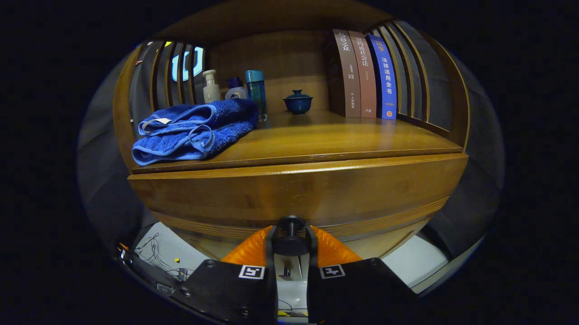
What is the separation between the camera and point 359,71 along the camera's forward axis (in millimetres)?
212

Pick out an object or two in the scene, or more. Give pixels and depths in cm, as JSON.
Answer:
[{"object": "folded blue towel", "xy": [192, 131], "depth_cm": 11.3}, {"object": "countertop", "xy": [325, 135], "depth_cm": 16.2}, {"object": "small dark blue lidded cup", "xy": [298, 101], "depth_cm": 29.2}, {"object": "dark round knob", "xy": [291, 224], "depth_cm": 11.7}, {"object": "tall teal bottle", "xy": [256, 92], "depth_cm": 27.4}, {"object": "pale pump bottle", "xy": [211, 86], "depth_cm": 26.2}]

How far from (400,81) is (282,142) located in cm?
34.5

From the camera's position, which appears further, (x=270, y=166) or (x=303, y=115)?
(x=303, y=115)

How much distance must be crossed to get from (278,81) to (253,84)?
0.480ft

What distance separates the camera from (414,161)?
99mm

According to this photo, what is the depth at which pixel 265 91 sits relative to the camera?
0.384 meters

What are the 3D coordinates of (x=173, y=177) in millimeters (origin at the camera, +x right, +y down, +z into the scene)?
(-119, 10, 112)

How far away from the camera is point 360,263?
0.199 feet

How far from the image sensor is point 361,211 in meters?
0.118

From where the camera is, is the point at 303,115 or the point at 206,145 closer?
the point at 206,145

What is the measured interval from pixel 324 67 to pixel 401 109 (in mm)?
260

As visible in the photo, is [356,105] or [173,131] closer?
[173,131]

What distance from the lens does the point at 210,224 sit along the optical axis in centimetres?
13.6

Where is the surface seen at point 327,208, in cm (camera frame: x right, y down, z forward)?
(2.9, 3.8, 11.6)

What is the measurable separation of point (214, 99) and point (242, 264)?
370mm

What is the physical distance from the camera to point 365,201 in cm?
11.3

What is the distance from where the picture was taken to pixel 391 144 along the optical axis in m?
0.125
